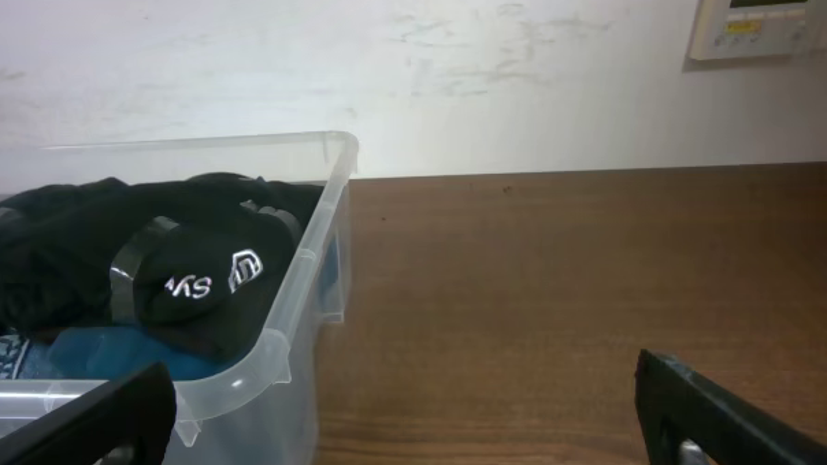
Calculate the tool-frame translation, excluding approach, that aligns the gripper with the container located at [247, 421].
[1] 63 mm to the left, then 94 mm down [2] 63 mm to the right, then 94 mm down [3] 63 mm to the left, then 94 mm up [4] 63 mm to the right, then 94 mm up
1

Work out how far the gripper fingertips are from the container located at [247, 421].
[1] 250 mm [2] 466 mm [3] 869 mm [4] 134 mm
4

